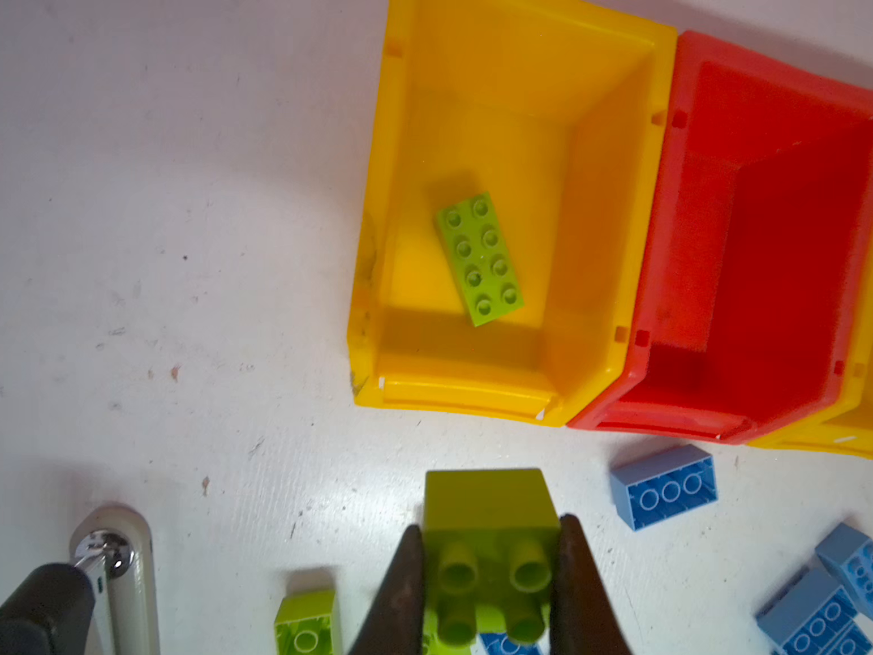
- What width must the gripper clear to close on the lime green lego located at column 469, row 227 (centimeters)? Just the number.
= 3.3
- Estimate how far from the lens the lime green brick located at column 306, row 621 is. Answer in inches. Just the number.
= 8.8
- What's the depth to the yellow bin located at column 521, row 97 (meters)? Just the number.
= 0.207
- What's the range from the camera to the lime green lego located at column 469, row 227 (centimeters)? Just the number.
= 21.1
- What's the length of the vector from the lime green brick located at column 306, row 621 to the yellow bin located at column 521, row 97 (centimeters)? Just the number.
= 30.4
